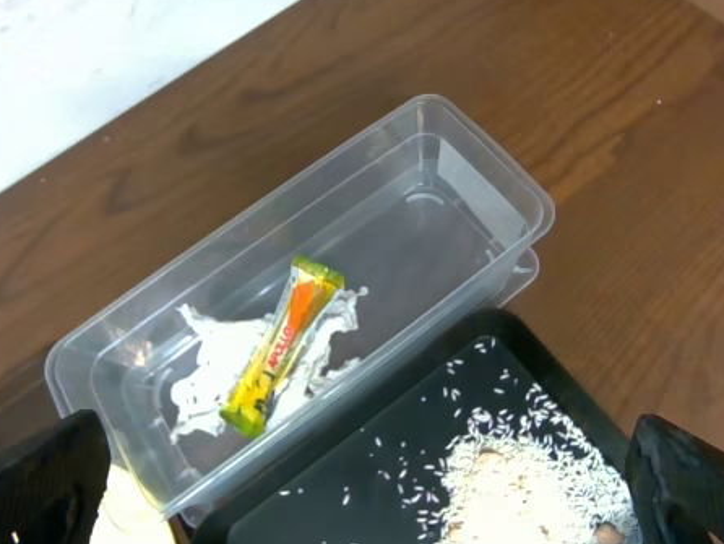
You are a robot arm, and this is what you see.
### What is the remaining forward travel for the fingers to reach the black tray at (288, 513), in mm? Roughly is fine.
around 193 mm

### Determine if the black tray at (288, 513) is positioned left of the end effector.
yes

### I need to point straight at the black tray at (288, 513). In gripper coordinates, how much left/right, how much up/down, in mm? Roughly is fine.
left 53 mm / down 241 mm

